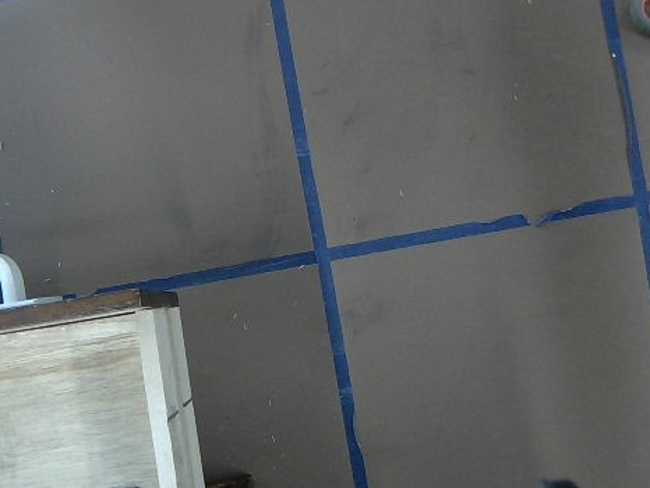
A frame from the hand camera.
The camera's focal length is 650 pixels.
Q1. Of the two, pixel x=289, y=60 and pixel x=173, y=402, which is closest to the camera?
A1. Pixel x=173, y=402.

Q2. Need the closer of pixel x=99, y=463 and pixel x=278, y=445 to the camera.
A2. Pixel x=99, y=463.

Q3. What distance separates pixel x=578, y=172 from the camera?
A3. About 49.1 centimetres.

